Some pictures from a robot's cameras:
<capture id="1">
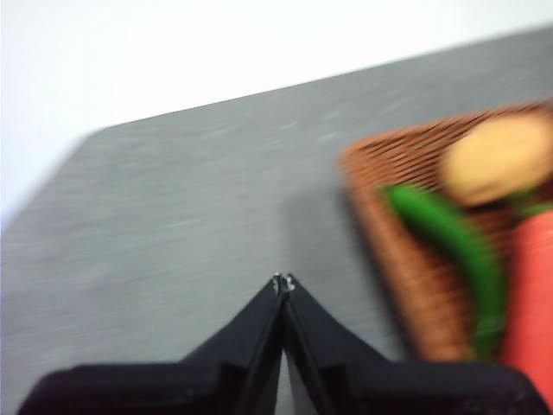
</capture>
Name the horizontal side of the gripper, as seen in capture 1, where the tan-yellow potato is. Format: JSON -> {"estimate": "right"}
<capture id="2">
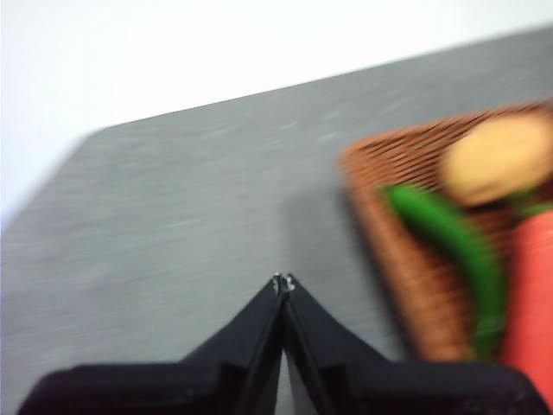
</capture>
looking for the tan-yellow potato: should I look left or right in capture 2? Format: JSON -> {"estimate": "right"}
